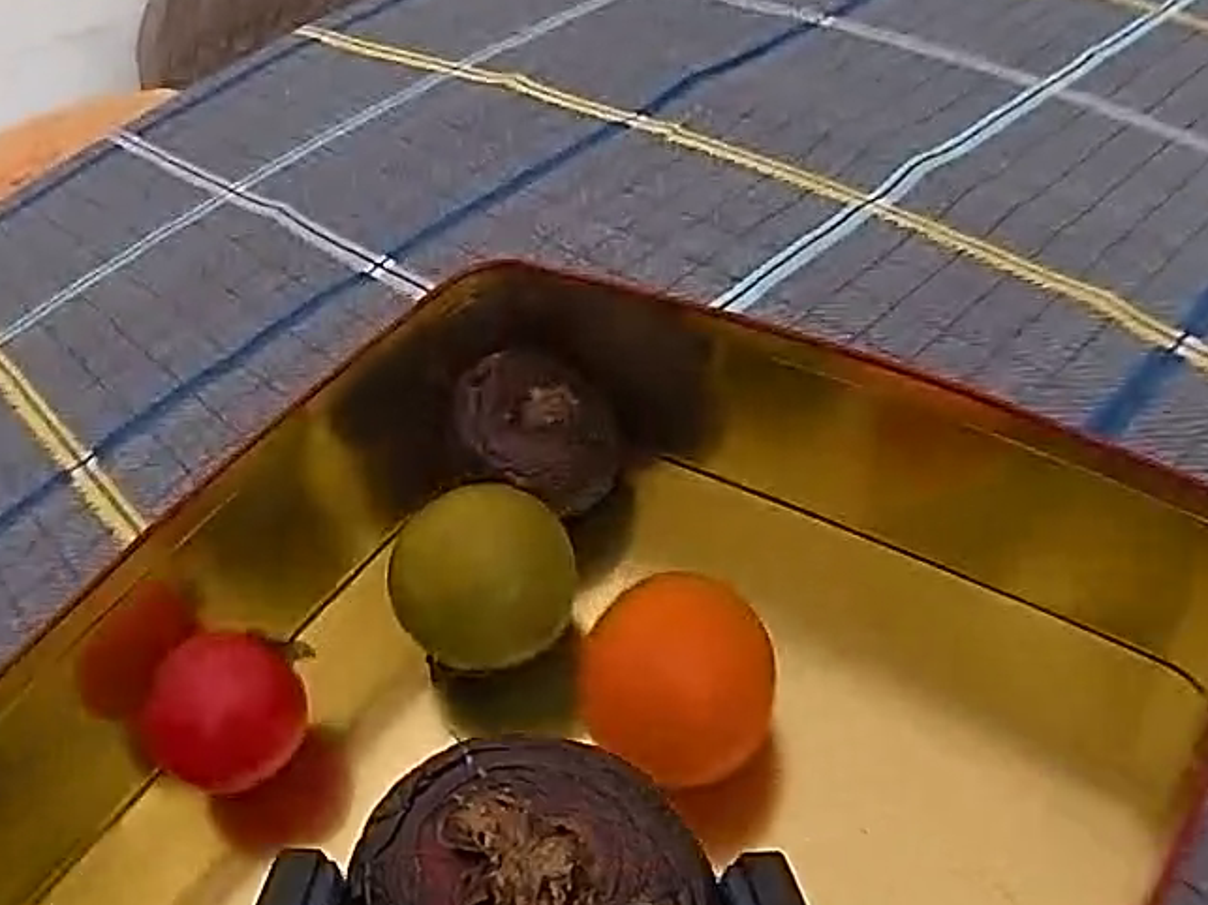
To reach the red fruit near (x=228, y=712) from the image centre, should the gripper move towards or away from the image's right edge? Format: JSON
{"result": "away from"}
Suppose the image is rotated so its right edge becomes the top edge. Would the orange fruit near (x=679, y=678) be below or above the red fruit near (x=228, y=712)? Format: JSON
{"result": "above"}
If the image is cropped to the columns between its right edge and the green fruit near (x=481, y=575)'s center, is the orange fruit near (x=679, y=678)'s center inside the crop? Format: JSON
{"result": "yes"}
